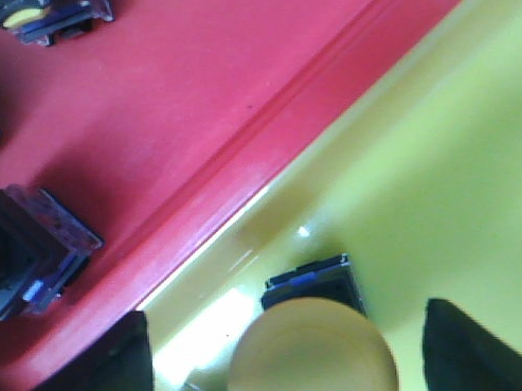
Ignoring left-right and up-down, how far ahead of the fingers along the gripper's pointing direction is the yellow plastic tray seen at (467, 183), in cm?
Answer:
7.8 centimeters
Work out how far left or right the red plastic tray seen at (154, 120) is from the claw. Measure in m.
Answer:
left 0.051 meters
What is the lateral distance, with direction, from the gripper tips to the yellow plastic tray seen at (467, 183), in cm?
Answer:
right 6.2 centimeters
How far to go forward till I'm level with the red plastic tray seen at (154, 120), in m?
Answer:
0.096 meters
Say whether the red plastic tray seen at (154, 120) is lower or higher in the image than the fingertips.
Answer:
higher
